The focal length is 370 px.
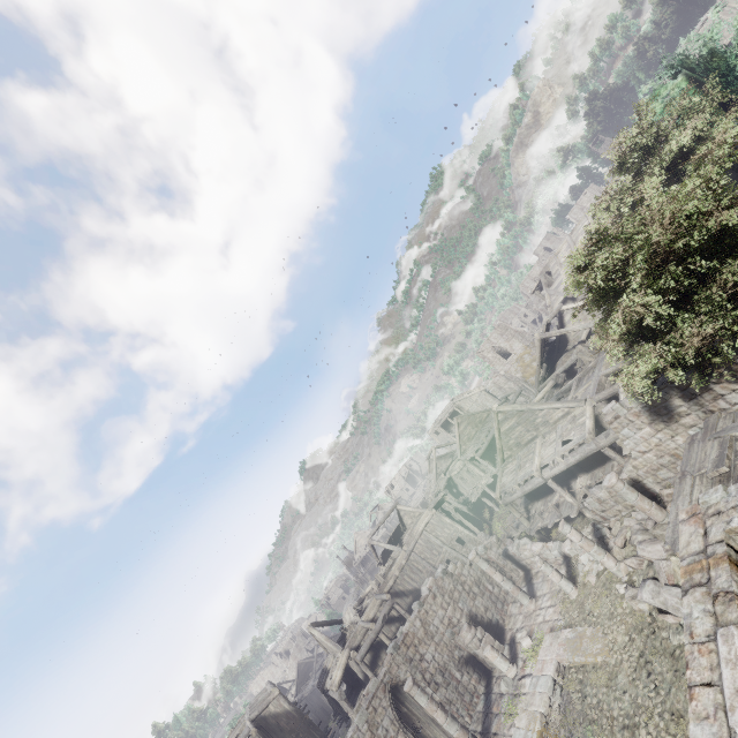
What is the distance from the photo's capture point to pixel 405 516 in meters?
40.8

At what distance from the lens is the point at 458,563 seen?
22.7 meters

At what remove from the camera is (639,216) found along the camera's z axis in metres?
12.6

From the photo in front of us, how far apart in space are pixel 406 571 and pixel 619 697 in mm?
22879

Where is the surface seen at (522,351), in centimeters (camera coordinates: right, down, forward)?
(2184, -254, 5234)

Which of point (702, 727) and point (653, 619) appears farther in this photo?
point (653, 619)

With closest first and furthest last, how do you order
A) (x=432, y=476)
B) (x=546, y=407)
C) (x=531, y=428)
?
1. (x=546, y=407)
2. (x=531, y=428)
3. (x=432, y=476)

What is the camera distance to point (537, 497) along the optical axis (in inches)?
992

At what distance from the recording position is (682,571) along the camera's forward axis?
14.2ft

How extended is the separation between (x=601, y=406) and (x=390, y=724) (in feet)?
60.5

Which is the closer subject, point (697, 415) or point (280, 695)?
point (697, 415)

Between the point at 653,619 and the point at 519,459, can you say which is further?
the point at 519,459

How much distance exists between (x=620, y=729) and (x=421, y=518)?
83.0 ft

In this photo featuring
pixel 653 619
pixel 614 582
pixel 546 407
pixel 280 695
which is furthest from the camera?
pixel 280 695

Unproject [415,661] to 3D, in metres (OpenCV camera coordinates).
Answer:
(2.40, 15.01, 18.95)

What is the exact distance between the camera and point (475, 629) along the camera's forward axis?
19.9 m

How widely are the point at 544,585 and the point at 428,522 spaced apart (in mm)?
16397

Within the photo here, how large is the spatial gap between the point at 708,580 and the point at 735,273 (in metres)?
10.7

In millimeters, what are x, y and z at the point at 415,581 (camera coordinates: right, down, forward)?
(4113, 18738, 32500)

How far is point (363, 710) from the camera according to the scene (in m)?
17.2

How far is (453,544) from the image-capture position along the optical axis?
115 ft

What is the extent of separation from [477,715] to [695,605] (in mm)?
19892

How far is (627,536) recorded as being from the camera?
15.2m
